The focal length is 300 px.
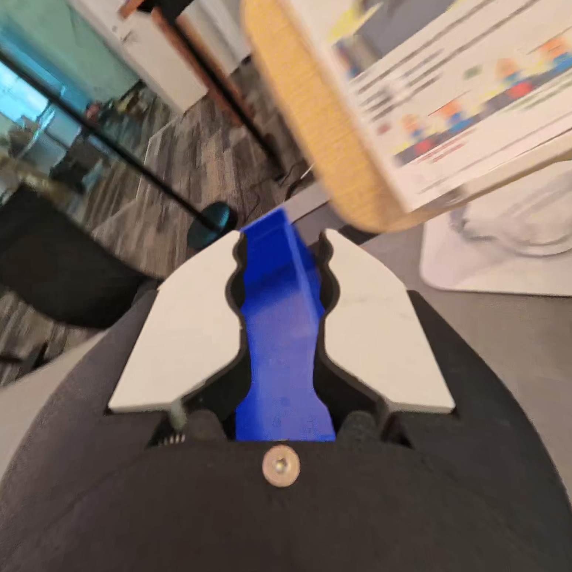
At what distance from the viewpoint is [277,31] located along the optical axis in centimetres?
21.0

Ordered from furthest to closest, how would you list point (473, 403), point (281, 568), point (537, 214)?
point (537, 214)
point (473, 403)
point (281, 568)

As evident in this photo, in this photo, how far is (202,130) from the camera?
294.1cm

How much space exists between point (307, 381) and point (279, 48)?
1.162ft

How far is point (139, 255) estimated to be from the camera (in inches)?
94.36

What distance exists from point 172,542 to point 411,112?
250 millimetres

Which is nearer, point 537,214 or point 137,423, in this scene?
point 137,423

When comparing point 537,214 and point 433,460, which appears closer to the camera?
point 433,460

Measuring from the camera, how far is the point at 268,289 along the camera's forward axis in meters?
0.496

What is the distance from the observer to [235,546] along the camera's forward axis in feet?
0.146

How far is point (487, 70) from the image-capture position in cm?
18.5

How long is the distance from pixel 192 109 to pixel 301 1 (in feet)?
12.925

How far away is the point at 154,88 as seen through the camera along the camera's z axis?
3240mm

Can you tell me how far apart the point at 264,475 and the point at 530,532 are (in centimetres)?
4.1

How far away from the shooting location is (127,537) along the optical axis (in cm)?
4.5

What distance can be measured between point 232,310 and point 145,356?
25 millimetres

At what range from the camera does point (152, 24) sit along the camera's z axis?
9.210 ft

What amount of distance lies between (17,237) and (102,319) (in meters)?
0.394

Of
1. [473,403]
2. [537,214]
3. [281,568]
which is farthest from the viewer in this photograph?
[537,214]

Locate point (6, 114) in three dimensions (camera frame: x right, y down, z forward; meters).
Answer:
(-4.251, -2.628, 4.236)

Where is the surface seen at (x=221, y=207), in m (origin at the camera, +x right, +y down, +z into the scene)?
(-0.425, -0.528, 1.904)

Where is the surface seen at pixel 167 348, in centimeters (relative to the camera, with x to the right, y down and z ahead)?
(-2.9, 1.5, 7.5)
